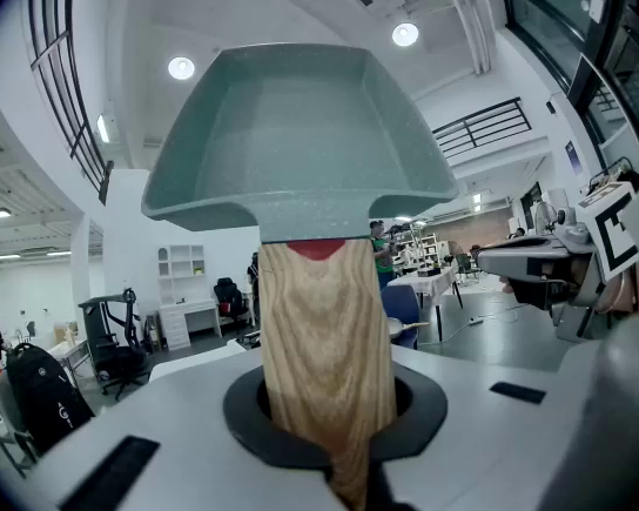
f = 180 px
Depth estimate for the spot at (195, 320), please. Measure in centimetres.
315.9 cm
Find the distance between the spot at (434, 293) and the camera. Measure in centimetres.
177.9 cm
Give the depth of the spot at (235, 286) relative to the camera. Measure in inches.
144.8 in
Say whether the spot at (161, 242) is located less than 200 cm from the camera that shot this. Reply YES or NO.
NO
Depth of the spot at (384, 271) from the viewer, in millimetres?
2772 mm
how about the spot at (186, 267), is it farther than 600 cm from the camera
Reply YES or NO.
NO
